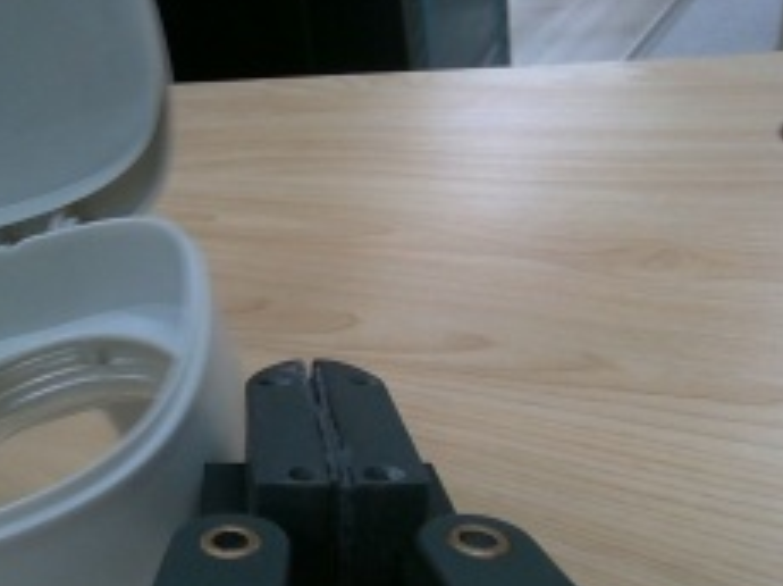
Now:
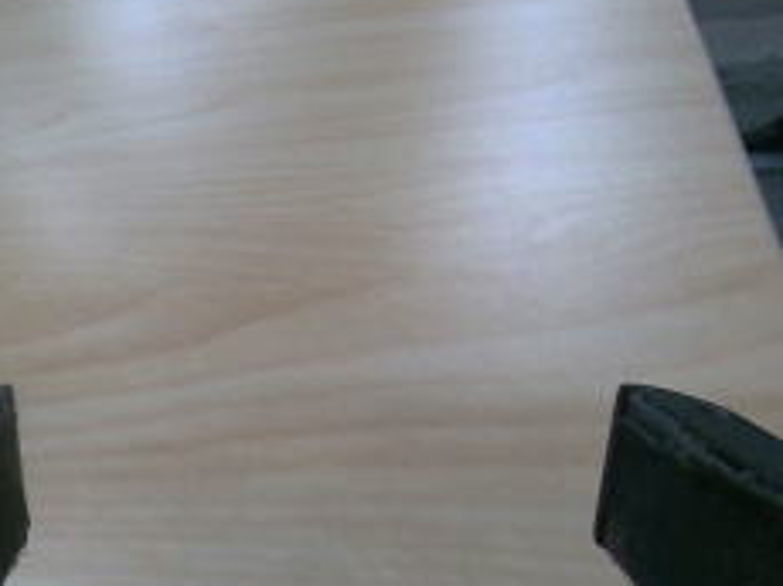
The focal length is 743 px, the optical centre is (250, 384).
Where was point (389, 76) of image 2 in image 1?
out of view
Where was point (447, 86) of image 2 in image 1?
out of view
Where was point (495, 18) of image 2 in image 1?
out of view
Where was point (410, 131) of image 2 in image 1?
out of view
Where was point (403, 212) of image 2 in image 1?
out of view
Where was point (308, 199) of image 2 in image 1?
out of view
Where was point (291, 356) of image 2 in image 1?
out of view
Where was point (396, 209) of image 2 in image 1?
out of view
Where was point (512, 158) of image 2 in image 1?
out of view
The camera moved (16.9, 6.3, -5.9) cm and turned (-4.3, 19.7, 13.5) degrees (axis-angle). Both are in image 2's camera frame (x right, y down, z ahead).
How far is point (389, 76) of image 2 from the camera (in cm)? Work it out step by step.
In image 1: out of view, so can't triangulate
Estimated depth ≈ 24.9 cm
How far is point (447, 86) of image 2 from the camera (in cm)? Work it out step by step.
In image 1: out of view, so can't triangulate
Estimated depth ≈ 23.9 cm
